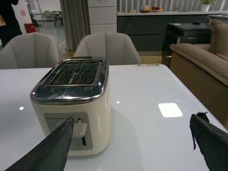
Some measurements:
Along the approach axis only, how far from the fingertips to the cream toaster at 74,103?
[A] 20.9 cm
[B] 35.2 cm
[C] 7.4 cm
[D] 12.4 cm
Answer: D
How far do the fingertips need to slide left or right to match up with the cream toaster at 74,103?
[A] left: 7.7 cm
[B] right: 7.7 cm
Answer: A
